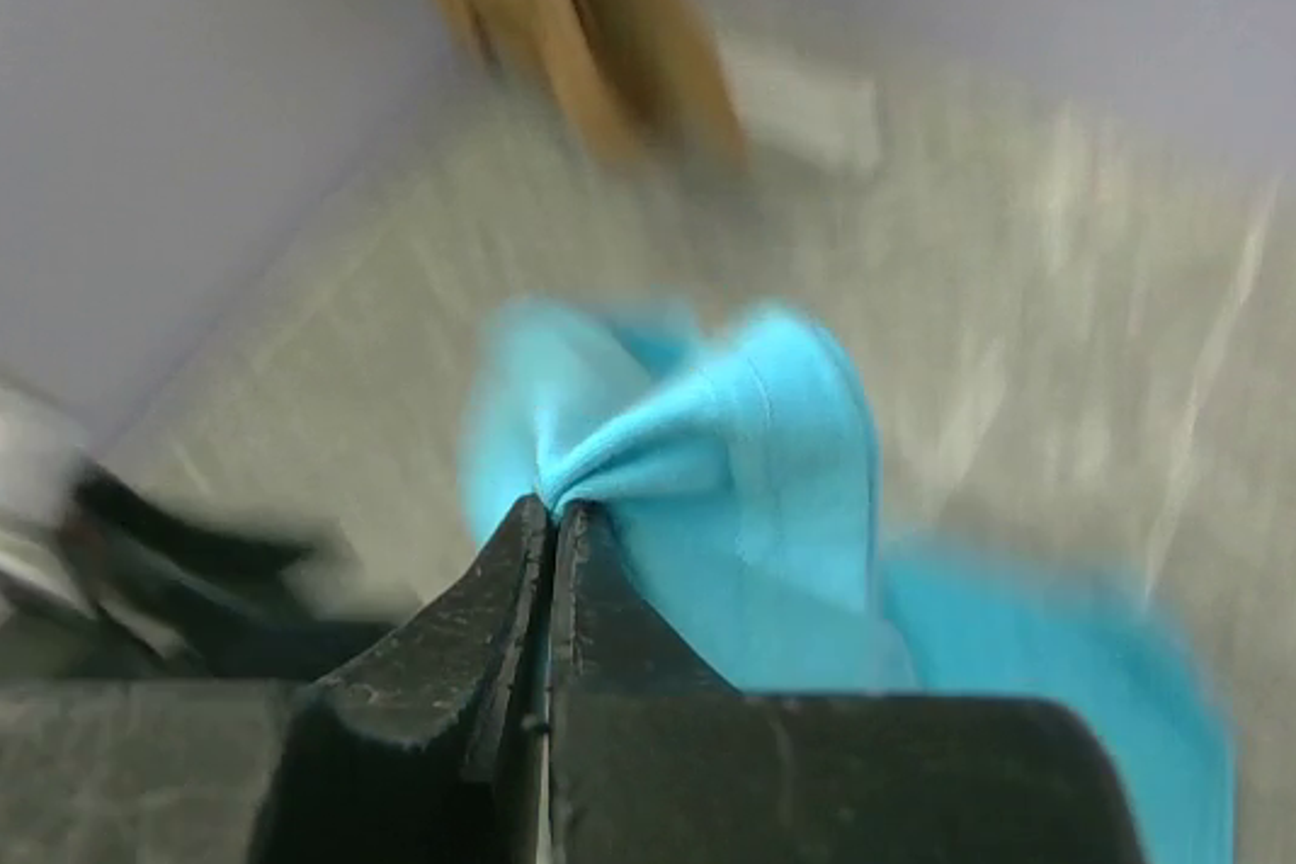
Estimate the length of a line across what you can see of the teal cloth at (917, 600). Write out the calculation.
Actual size ≈ 46.2 cm
Edges: (491, 334), (1232, 797)
Apparent size = √((1232 - 491)² + (797 - 334)²) = 874 px
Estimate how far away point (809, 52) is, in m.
0.65
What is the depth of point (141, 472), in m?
0.67
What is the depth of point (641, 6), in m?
0.46
